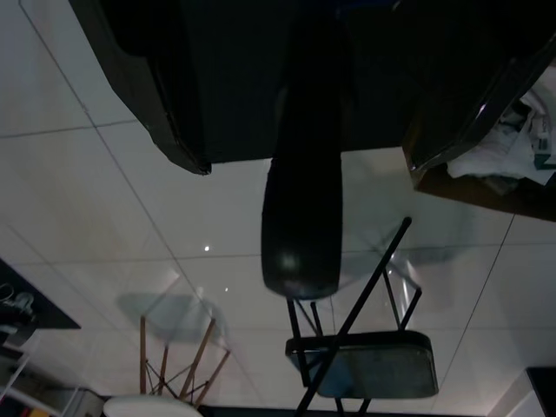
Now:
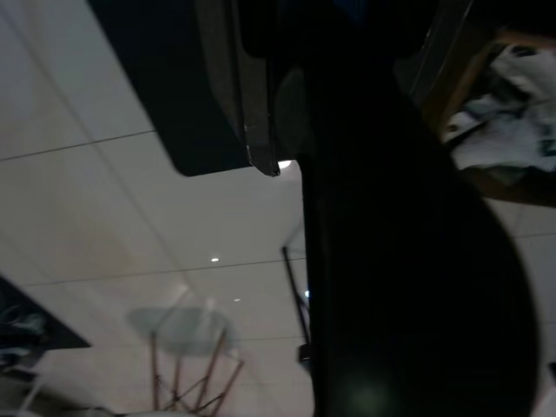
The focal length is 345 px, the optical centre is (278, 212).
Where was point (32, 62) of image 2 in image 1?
[35, 42]
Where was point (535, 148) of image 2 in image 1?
[532, 161]
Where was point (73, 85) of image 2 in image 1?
[76, 67]
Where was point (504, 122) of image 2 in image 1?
[503, 133]
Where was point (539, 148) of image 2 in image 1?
[536, 161]
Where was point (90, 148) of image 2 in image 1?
[90, 131]
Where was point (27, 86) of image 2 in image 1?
[29, 65]
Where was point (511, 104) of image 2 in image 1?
[511, 116]
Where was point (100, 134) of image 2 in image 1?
[101, 118]
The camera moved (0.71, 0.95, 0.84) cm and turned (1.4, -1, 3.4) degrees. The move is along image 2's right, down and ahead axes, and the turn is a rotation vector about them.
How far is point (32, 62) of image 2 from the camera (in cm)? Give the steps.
In image 1: (35, 42)
Lens distortion: small
With the camera's turn undone = (35, 42) rotated by (-1.4, 1, -3.4) degrees = (37, 68)
Parallax in y = 68 - 62 = 6 px, too small to triangulate
Estimated depth ≈ 82.2 cm
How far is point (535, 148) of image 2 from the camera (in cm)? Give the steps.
In image 1: (532, 161)
Lens distortion: small
With the camera's turn undone = (532, 161) rotated by (-1.4, 1, -3.4) degrees = (537, 154)
Parallax in y = 154 - 148 = 6 px, too small to triangulate
Estimated depth ≈ 68.1 cm
